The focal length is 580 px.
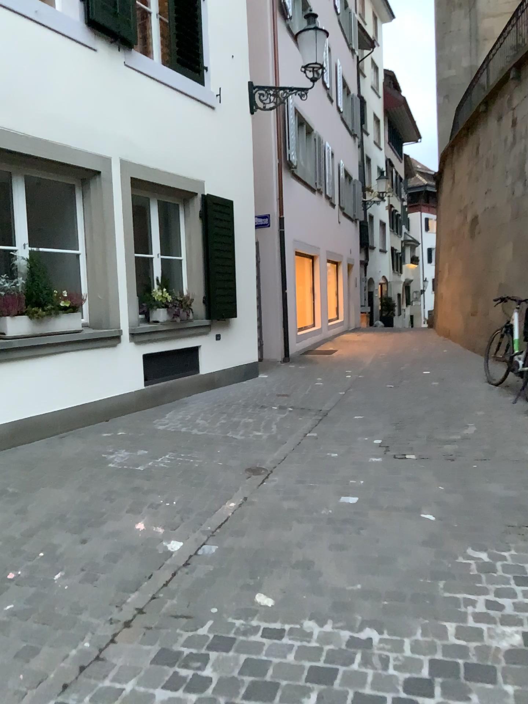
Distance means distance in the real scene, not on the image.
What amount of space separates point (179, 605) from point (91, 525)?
1.00 metres

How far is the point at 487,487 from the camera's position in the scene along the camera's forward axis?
3527 mm

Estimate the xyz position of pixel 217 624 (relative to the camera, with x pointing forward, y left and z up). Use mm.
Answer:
(2295, 180, -1104)

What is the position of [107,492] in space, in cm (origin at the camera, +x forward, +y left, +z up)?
(373, 100, -95)

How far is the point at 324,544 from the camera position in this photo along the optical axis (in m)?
2.93

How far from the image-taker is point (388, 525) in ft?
10.2

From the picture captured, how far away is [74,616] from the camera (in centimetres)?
240

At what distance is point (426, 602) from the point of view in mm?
2322

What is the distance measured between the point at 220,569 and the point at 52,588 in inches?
29.7

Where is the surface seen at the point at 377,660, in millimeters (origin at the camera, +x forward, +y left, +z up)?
(1989, -389, -1079)

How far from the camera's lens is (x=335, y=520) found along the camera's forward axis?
3.23 m

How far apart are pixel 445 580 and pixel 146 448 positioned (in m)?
2.80

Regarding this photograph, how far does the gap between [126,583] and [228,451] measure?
6.77 feet

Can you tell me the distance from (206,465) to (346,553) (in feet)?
5.65

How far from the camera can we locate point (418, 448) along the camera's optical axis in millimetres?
4449

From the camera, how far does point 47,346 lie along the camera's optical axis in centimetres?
495

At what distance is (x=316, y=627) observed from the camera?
2.22m
